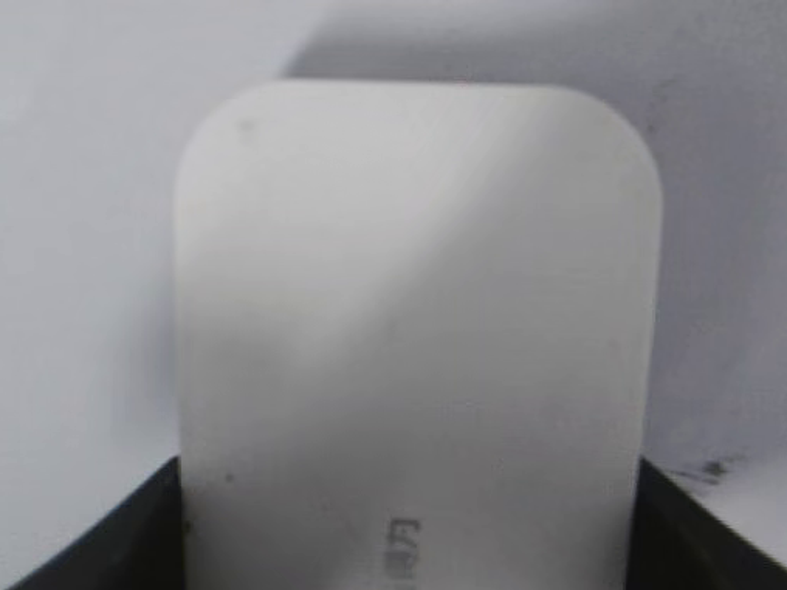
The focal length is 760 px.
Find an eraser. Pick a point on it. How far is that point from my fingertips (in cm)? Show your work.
Where the fingertips would meet: at (400, 502), depth ≈ 12.1 cm
Eraser: at (412, 403), depth ≈ 9.5 cm
Ahead = object depth − fingertip depth = 9.5 − 12.1 = -2.6 cm
Right of the fingertips ≈ 0.2 cm
Down from the fingertips ≈ -1.8 cm
Straight-line distance = √(ahead² + right² + down²) = √((-2.6)² + 0.2² + (-1.8)²) = 3.2 cm
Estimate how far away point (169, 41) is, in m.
0.13
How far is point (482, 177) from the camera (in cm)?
8.9
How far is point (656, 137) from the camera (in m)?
0.13
